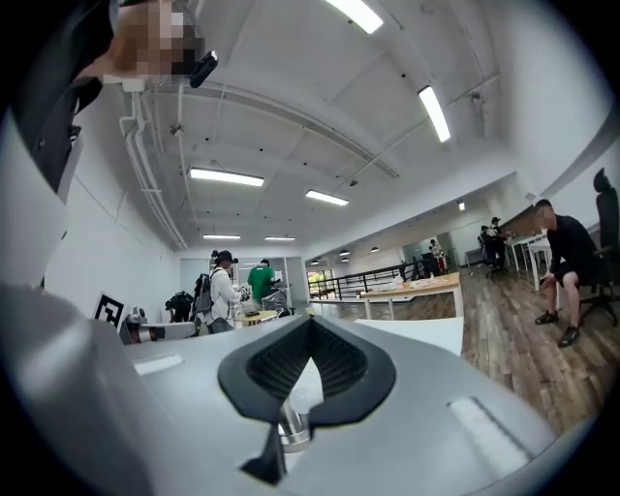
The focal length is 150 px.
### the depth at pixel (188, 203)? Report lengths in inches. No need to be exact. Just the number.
138

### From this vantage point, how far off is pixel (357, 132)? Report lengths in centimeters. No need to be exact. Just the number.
223

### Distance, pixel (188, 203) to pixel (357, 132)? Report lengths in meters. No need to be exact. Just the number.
4.84

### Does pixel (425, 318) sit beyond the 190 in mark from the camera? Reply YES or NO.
NO

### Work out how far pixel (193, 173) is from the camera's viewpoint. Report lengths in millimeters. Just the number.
1726

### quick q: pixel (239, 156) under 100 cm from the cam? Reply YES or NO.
NO

